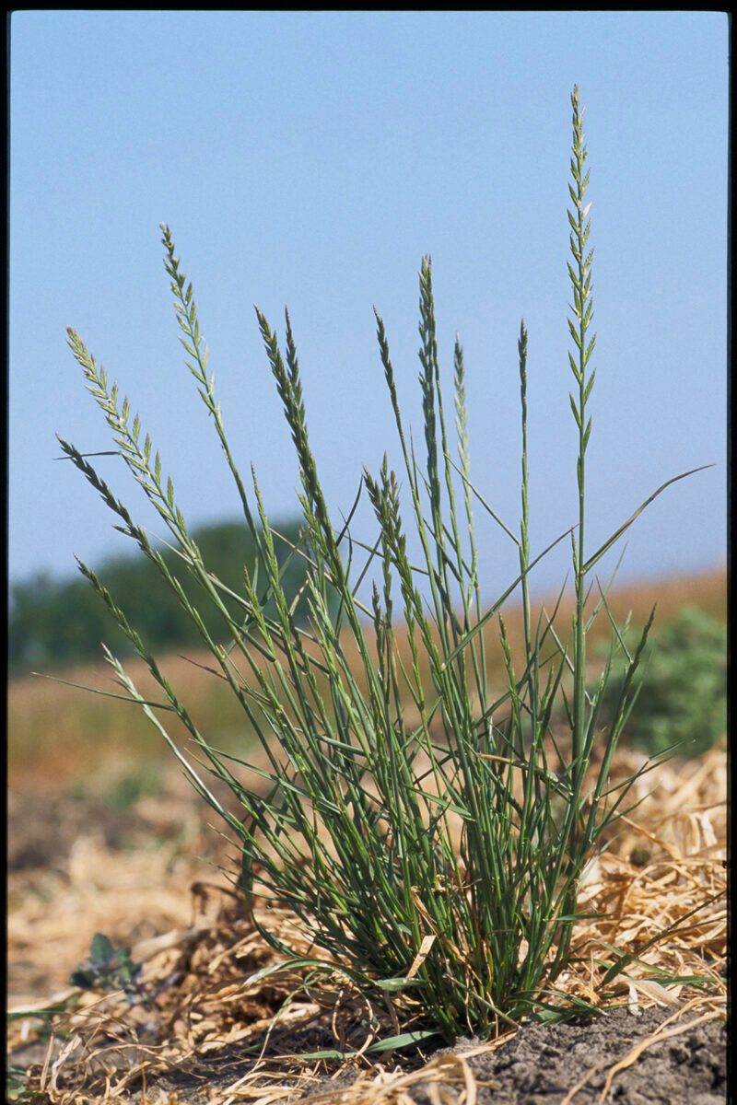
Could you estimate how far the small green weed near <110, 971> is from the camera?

Its depth is about 1094 mm.

